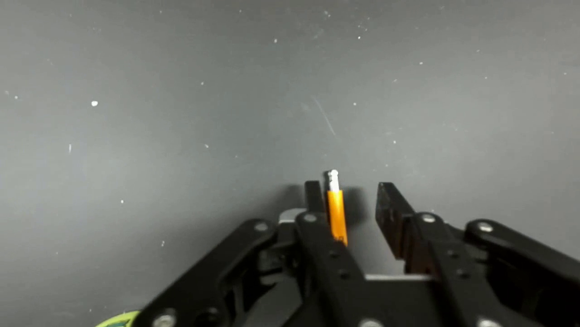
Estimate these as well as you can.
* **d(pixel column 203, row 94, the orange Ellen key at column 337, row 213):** 0.095 meters.
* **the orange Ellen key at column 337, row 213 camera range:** 0.176 meters.
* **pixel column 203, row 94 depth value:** 0.177 meters.
